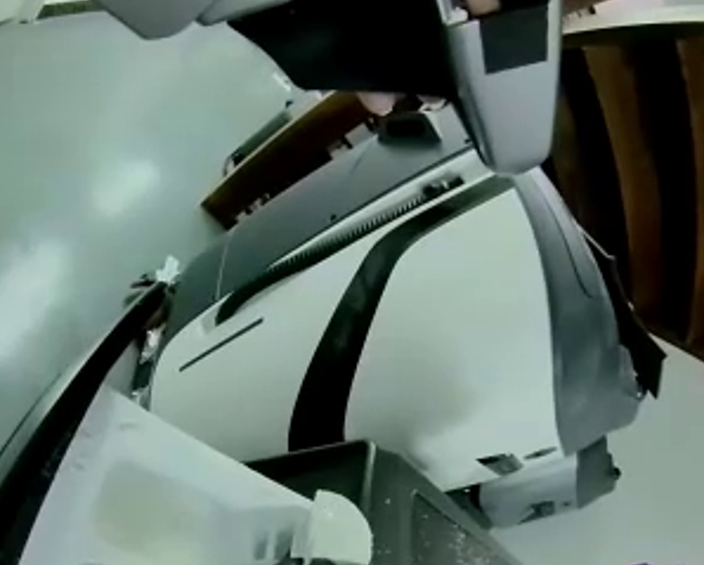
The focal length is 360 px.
- At which pixel can you see a grey-and-white machine, and how far away, in centimeters? Write 'None' for anything that's not in the picture.
- (431,339), 43.5cm
- Hey, which is nearer the camera, the spot at pixel (457,282) or the spot at pixel (317,187)?
- The spot at pixel (457,282)
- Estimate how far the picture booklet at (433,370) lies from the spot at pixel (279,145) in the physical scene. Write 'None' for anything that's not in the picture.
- None
